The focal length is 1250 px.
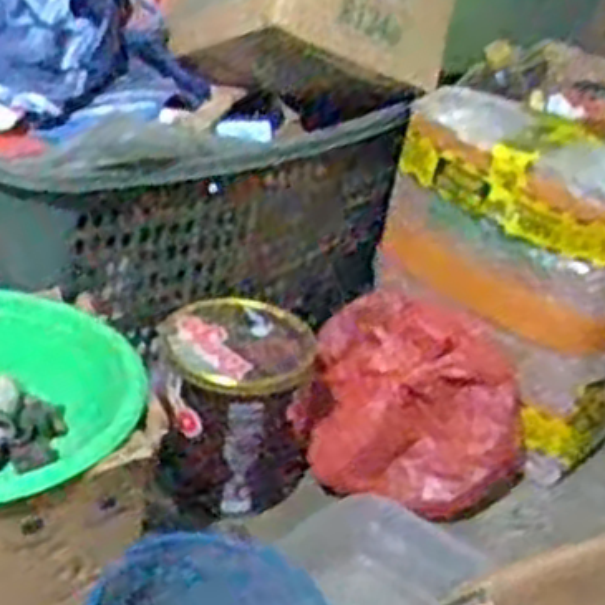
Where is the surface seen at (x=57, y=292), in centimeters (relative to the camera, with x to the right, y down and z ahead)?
(-22.3, -0.9, 113.4)

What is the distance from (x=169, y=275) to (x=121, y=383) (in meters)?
0.157

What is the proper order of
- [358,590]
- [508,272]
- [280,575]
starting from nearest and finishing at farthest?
[280,575]
[358,590]
[508,272]

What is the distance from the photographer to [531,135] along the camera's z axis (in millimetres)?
1240

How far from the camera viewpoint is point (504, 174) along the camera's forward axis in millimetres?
1194

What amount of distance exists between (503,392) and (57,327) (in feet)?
1.386

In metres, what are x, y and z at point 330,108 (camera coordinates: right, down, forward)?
(0.028, -0.195, 1.257)

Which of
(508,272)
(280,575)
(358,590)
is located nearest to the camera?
(280,575)

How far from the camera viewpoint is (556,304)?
119.9 centimetres

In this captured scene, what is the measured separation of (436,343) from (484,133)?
222 millimetres

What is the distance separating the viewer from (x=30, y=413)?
41.59 inches

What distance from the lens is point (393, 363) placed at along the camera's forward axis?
1274 mm

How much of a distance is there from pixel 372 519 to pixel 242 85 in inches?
18.33

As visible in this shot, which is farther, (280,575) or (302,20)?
(302,20)

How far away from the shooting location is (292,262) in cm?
131.4

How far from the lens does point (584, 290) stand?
1.180m

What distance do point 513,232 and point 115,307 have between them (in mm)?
389

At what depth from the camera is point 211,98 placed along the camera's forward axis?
50.51 inches

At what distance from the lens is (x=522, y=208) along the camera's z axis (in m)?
1.192

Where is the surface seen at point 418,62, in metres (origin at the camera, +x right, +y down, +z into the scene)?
(0.110, -0.229, 1.192)

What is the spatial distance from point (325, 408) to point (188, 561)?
24.1cm

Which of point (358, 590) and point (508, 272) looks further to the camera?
point (508, 272)

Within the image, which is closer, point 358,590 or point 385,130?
point 358,590
